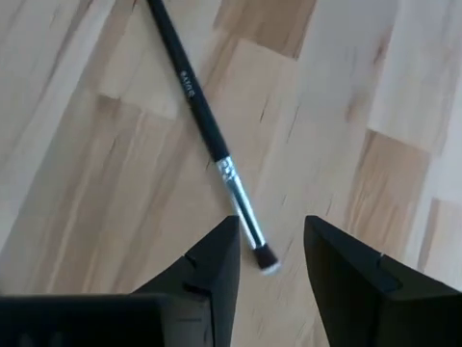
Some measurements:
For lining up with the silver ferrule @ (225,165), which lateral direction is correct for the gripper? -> Left
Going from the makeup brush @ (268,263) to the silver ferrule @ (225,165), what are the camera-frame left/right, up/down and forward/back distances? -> 1.9 centimetres left, 4.3 centimetres up, 0.2 centimetres forward
